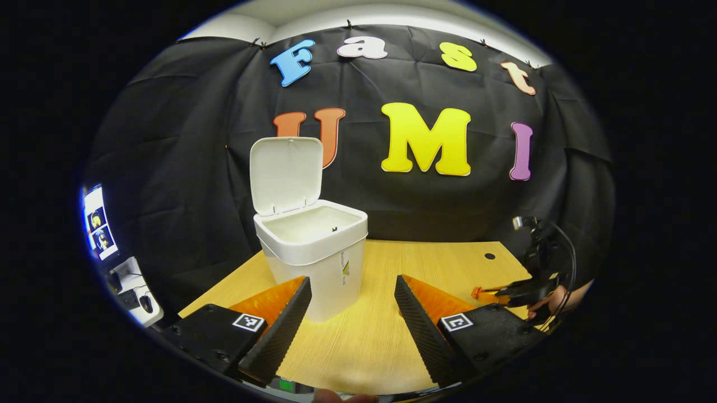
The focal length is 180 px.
please estimate depth for the spot at (345, 193)
I need it in centimetres.
roughly 67.9cm

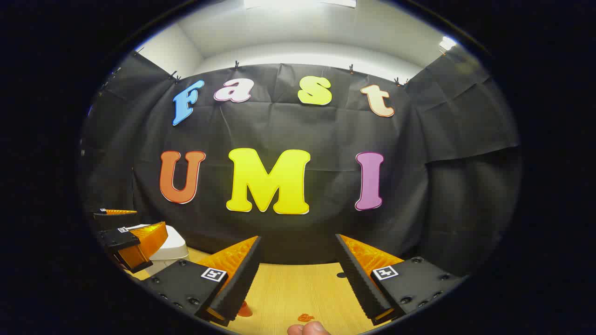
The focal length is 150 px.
please estimate depth for the spot at (422, 130)
I need it in centimetres.
roughly 73.3cm

